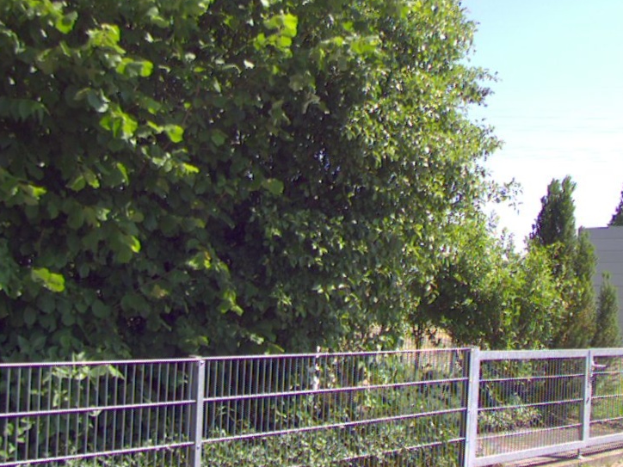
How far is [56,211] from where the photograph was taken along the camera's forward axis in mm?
3845

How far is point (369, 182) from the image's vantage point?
16.6 feet

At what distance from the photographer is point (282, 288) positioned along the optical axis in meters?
4.90

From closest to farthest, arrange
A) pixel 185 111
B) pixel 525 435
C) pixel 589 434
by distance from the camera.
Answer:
pixel 185 111, pixel 525 435, pixel 589 434

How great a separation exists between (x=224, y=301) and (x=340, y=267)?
0.75 m

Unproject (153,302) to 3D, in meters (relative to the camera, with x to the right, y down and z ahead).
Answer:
(-0.86, 0.36, 4.56)

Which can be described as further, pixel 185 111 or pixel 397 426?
pixel 397 426

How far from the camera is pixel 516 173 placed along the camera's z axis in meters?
6.19

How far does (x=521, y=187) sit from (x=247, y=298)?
226 centimetres

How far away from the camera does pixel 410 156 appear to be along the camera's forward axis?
16.9 feet

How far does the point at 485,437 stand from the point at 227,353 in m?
3.56

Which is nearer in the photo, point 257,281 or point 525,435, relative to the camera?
point 257,281

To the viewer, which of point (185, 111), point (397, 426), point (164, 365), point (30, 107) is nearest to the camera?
point (30, 107)

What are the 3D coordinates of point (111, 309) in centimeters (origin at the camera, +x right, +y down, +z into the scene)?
(-107, 39, 445)

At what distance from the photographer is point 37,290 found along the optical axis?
145 inches

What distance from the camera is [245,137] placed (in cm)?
467

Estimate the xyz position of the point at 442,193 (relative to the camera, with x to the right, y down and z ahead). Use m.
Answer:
(0.78, -0.23, 5.40)

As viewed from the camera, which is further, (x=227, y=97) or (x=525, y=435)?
(x=525, y=435)

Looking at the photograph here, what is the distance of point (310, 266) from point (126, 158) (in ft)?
4.79

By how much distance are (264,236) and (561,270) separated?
5.48 meters

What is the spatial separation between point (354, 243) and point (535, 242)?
15.6 feet

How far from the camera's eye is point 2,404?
3.98 meters

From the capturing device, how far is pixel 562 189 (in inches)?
382
